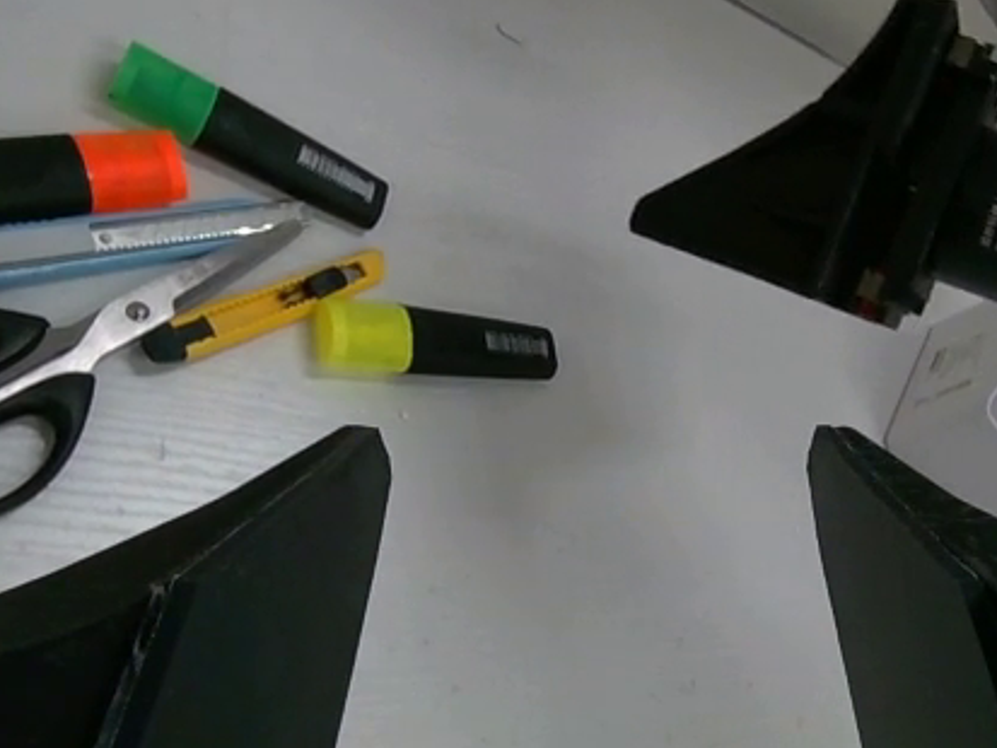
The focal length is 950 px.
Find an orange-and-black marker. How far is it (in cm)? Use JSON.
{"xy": [22, 177], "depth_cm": 28.9}
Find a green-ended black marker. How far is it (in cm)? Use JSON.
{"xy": [155, 88], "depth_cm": 32.8}
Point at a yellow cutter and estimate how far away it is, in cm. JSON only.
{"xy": [230, 322], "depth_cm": 32.5}
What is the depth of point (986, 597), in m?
0.079
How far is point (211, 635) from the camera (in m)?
0.087
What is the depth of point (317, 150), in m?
0.365
